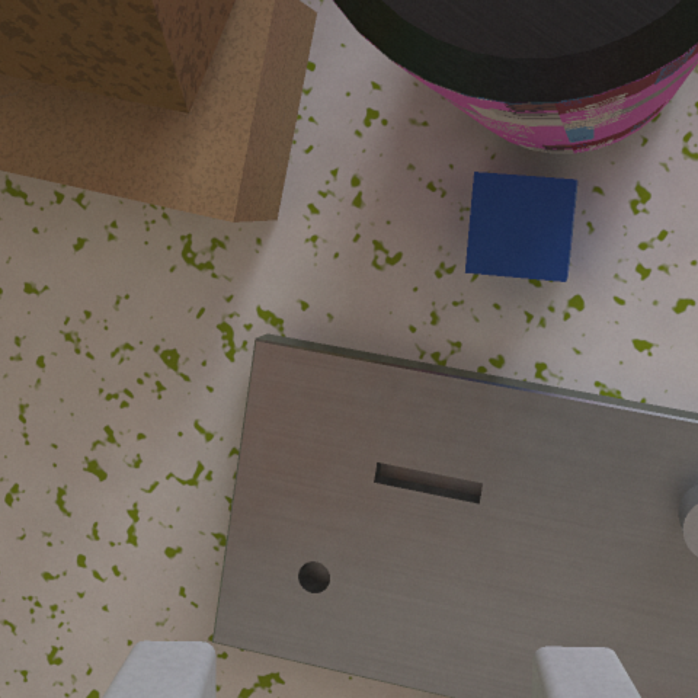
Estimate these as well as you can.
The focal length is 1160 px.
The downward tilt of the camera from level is 76 degrees.
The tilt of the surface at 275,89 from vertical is 0 degrees.
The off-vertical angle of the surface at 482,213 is 90 degrees.
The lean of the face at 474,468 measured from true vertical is 90 degrees.
